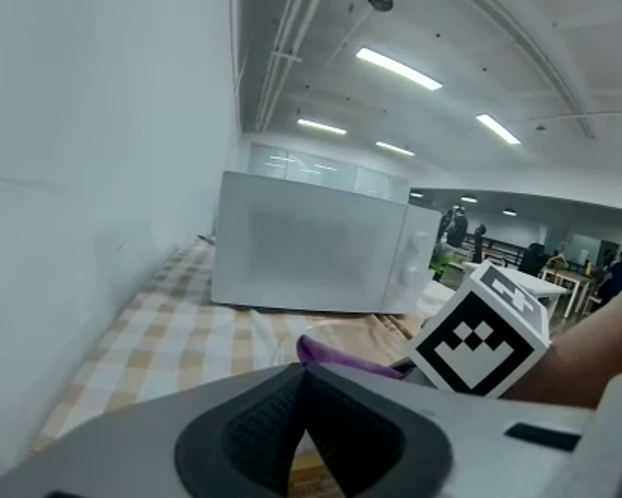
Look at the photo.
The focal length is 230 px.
**What's the camera depth reading for the surface at <360, 126>? (in centimeters) Digits only.**
524

**Estimate how far from the lens the surface at <287, 160> is. (in centimeters) Digits only.**
535

**Is the surface at <107, 115> further back in the scene than the surface at <212, 169>?**
No.

**Which is at less depth: the surface at <183, 233> or the surface at <292, 279>?**
surface at <292, 279>

**Give the depth of the surface at <360, 174> relative to the camera. (in centimeters) Digits only.**
557

